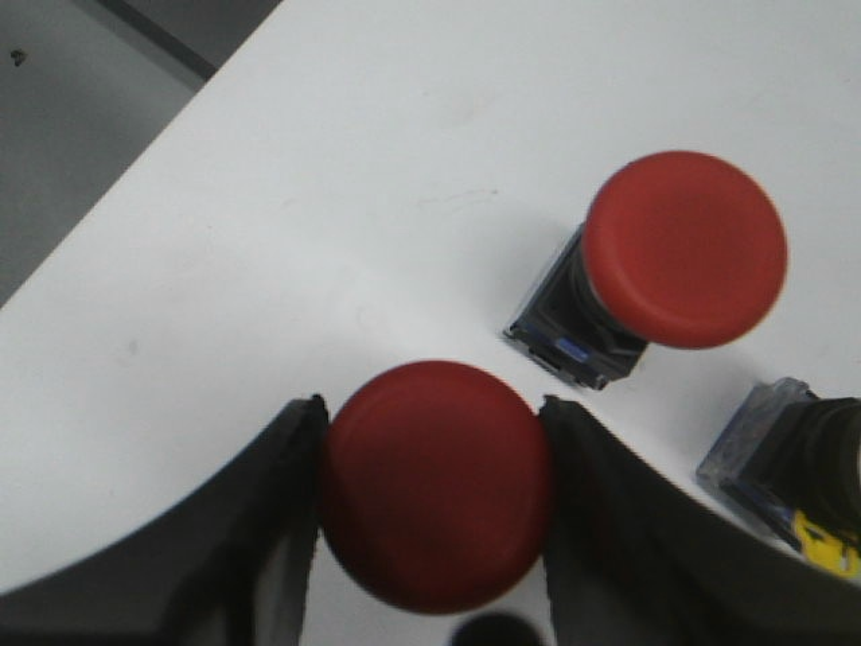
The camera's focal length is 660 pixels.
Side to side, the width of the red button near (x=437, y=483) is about 38 mm.
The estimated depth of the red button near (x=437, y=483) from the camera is 106 mm.
